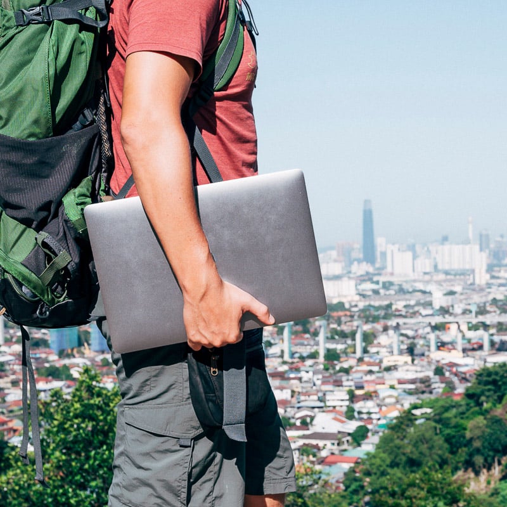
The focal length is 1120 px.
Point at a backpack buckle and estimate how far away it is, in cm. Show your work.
Pixel: (33, 16)
Edges: (16, 19), (50, 12)
Apparent span = √((50 − 16)² + (19 − 12)²) = 35 px
Physical span ≈ 5.7 cm
Distance from the camera = focal length × physical span / apparent span = 1120 × 5.7 / 35 = 182.4 cm
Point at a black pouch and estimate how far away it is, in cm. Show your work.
Pixel: (215, 379)
Edges: (193, 406), (263, 349)
Apparent span = √((263 − 193)² + (406 − 349)²) = 90 px
Physical span ≈ 14.9 cm
Distance from the camera = focal length × physical span / apparent span = 1120 × 14.9 / 90 = 185.4 cm
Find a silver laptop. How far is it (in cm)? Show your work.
Pixel: (236, 245)
Edges: (99, 281), (312, 234)
Apparent span = √((312 − 99)² + (281 − 234)²) = 218 px
Physical span ≈ 35.3 cm
Distance from the camera = focal length × physical span / apparent span = 1120 × 35.3 / 218 = 181.4 cm
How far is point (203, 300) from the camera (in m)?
1.738
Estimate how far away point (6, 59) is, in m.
1.818
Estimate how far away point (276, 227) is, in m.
1.805
